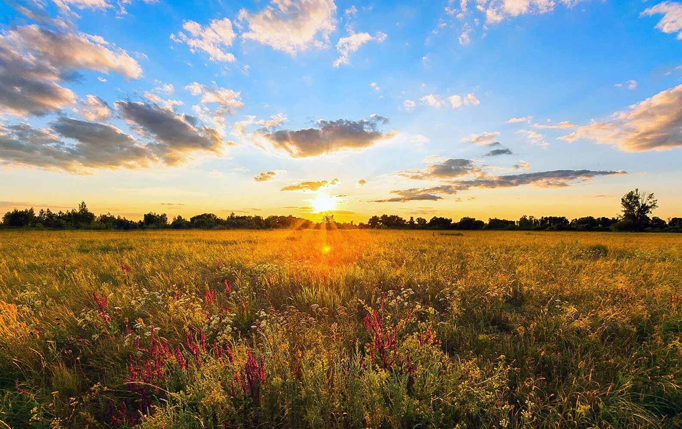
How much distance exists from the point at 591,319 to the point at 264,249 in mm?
10788

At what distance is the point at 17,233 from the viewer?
1361 inches

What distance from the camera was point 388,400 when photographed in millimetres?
2398

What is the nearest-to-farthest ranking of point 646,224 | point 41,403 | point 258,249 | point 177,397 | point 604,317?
point 177,397 → point 41,403 → point 604,317 → point 258,249 → point 646,224

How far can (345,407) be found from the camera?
7.42 feet

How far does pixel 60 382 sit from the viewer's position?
271cm

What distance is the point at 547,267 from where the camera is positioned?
770cm

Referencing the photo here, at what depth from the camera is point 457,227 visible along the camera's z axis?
238 feet

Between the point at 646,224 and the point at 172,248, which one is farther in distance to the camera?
the point at 646,224

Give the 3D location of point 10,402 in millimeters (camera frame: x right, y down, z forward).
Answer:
(-2976, 1693, 2420)

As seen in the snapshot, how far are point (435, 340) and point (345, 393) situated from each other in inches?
50.5

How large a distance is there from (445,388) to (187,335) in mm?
2941

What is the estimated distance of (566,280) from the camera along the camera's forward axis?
5.98 meters

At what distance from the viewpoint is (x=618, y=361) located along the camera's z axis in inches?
116

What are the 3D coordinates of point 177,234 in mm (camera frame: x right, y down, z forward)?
(-18196, 2277, 29922)

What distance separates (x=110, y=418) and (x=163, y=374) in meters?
0.52

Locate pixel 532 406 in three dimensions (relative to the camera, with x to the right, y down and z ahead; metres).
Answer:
(1.57, 1.57, 2.20)

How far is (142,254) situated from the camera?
11.0 m

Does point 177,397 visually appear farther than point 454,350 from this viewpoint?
No

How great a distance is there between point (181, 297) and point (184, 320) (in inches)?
38.6

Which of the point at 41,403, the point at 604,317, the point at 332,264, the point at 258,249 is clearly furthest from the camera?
the point at 258,249

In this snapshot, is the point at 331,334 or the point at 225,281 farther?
the point at 225,281

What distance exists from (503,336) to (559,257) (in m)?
8.34
